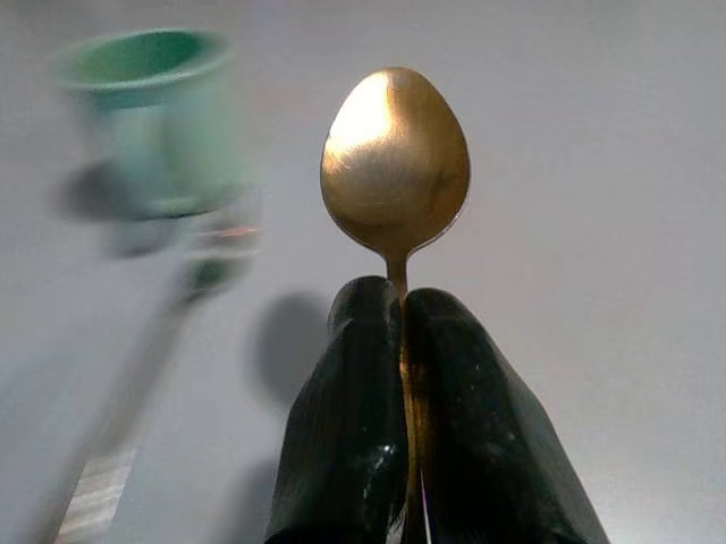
[request] Need depth of the spoon at pixel x=395, y=160 from the camera. In centimetres, please. Leave out the unit.
[reply] 13.1
[request] Estimate the distance from the camera to the spot at x=225, y=198. In centimetres, please. Leave out the unit.
[reply] 26.1
[request] Guess how far the spot at x=260, y=315 is from the lens. In centimetres, please. Leave out the unit.
[reply] 20.3
[request] Along the viewing direction, how far away is the spot at x=246, y=478? In centimetres, please. Leave out the unit.
[reply] 15.4
